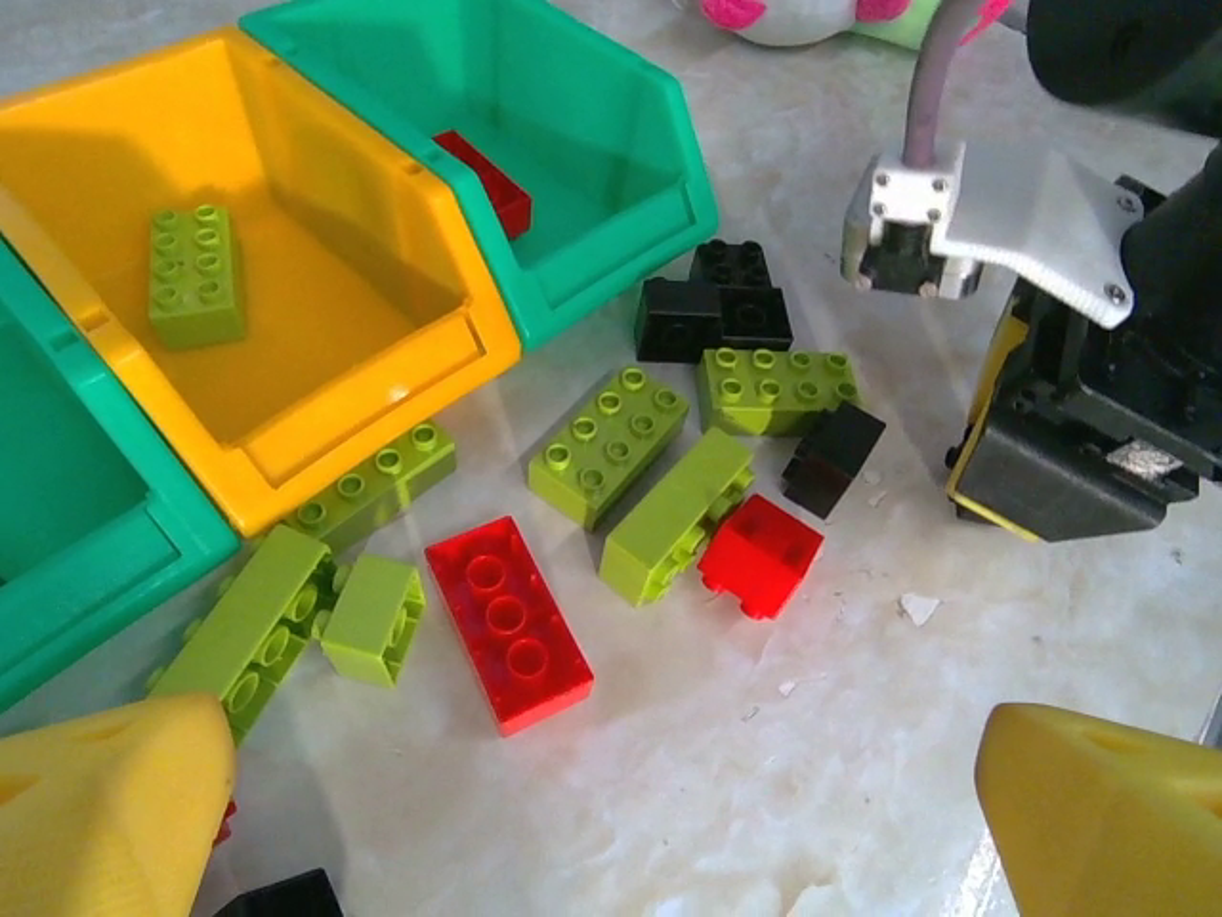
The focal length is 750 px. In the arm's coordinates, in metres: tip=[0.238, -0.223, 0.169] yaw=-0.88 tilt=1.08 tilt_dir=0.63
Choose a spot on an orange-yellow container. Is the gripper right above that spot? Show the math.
Orange-yellow container: pixel (379, 323)
Where the gripper would land: (541, 885)
Error right in the picture ≈ -0.081 m
Error up in the picture ≈ 0.211 m
Picture right, in the arm's axes = (cos(yaw), sin(yaw)) = (cos(-0.88), sin(-0.88)) = (0.637, -0.771)
Picture up, in the arm's axes = (-sin(yaw), cos(yaw)) = (0.771, 0.637)
Move = error right × picture right + error up × picture up = -0.081 × (0.637, -0.771) + 0.211 × (0.771, 0.637) = (0.111, 0.197) m
New position = tip + move = (0.238, -0.223) + (0.111, 0.197) = (0.349, -0.026) m
Length of the move = √(0.111² + 0.197²) = 0.226 m
Lined up (within 0.02 m)? 0.226 ≥ 0.02, so no
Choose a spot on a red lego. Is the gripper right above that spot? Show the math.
Red lego: pixel (527, 660)
Where the gripper would land: (541, 885)
Error right in the picture ≈ -0.009 m
Error up in the picture ≈ 0.060 m
Picture right, in the arm's axes = (cos(yaw), sin(yaw)) = (cos(-0.88), sin(-0.88)) = (0.637, -0.771)
Picture up, in the arm's axes = (-sin(yaw), cos(yaw)) = (0.771, 0.637)
Move = error right × picture right + error up × picture up = -0.009 × (0.637, -0.771) + 0.060 × (0.771, 0.637) = (0.041, 0.045) m
New position = tip + move = (0.238, -0.223) + (0.041, 0.045) = (0.279, -0.178) m
Length of the move = √(0.041² + 0.045²) = 0.061 m
Lined up (within 0.02 m)? 0.061 ≥ 0.02, so no
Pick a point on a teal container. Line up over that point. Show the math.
Teal container: pixel (575, 115)
Where the gripper would land: (541, 885)
Error right in the picture ≈ -0.002 m
Error up in the picture ≈ 0.317 m
Picture right, in the arm's axes = (cos(yaw), sin(yaw)) = (cos(-0.88), sin(-0.88)) = (0.637, -0.771)
Picture up, in the arm's axes = (-sin(yaw), cos(yaw)) = (0.771, 0.637)
Move = error right × picture right + error up × picture up = -0.002 × (0.637, -0.771) + 0.317 × (0.771, 0.637) = (0.243, 0.203) m
New position = tip + move = (0.238, -0.223) + (0.243, 0.203) = (0.481, -0.020) m
Length of the move = √(0.243² + 0.203²) = 0.317 m
Lined up before moving (within 0.02 m)? 0.317 ≥ 0.02, so no
